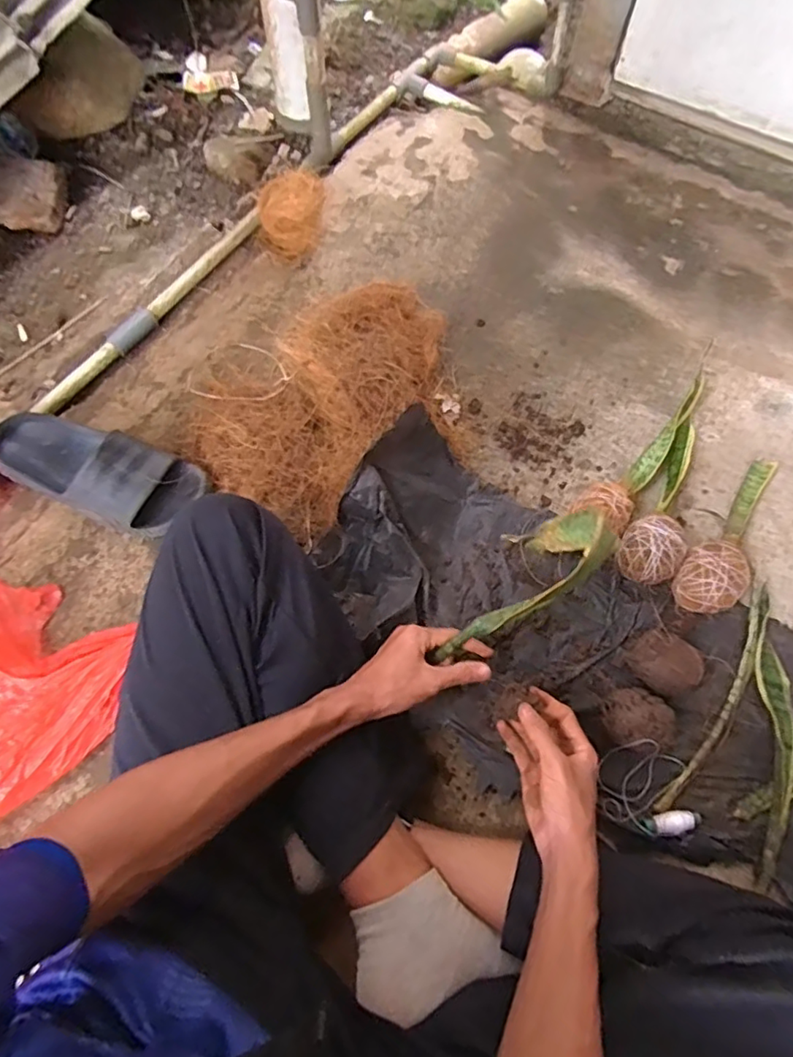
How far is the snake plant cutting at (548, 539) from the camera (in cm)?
56.9
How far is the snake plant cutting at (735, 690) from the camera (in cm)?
62.0
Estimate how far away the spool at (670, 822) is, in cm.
56.6
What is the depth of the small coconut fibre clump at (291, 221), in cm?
84.1
